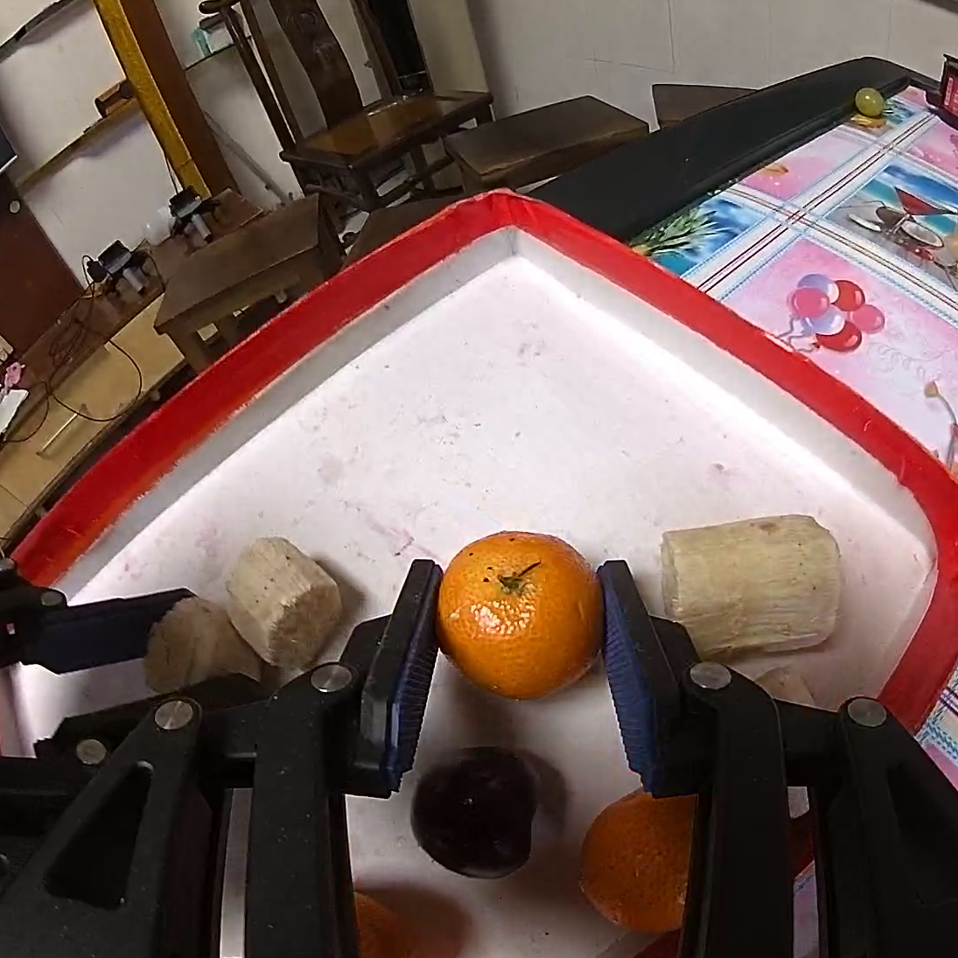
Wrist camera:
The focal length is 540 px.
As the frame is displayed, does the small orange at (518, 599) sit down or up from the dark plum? up
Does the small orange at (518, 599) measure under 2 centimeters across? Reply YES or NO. NO
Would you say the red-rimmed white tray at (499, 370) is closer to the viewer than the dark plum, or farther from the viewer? farther
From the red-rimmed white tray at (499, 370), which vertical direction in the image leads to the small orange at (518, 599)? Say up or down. down
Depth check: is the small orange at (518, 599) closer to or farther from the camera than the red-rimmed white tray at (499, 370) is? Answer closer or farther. closer
